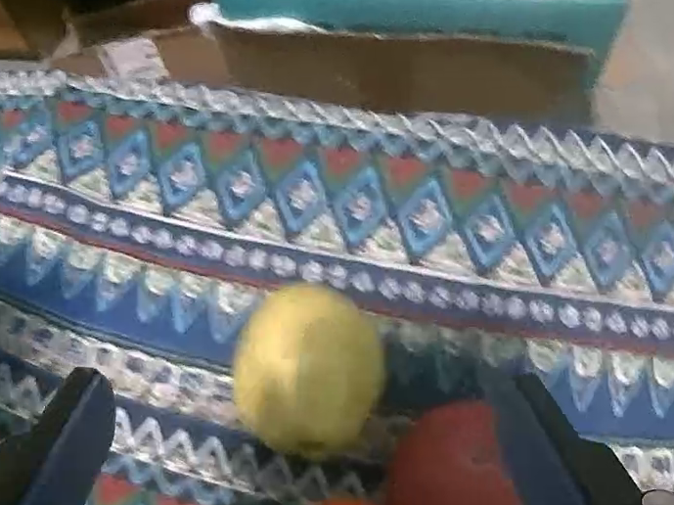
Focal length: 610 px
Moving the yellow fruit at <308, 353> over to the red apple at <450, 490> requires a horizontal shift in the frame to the right.
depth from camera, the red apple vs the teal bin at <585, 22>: closer
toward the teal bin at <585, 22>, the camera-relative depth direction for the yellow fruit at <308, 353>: farther
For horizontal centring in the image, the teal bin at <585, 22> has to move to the left.
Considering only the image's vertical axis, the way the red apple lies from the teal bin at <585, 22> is down.
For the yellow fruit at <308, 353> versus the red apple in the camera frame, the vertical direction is up.
